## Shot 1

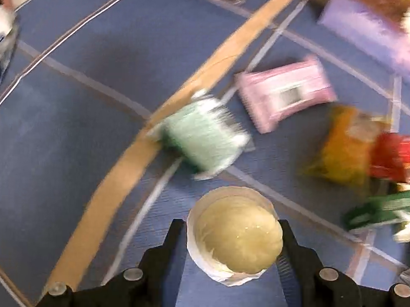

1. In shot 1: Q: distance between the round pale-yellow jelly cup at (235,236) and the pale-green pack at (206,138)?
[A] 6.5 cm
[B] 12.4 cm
[B]
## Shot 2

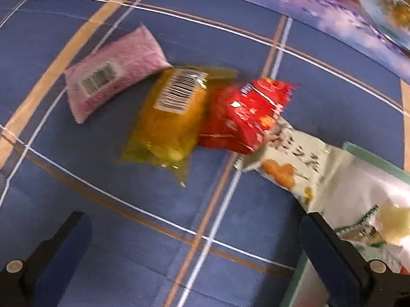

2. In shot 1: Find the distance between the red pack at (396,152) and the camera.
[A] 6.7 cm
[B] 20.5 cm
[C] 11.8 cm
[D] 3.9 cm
[B]
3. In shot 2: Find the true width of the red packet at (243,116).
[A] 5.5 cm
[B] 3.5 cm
[A]
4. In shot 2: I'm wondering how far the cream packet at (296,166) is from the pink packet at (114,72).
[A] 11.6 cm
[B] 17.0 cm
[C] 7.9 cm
[B]
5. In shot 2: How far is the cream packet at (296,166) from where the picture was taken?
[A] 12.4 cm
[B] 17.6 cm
[B]
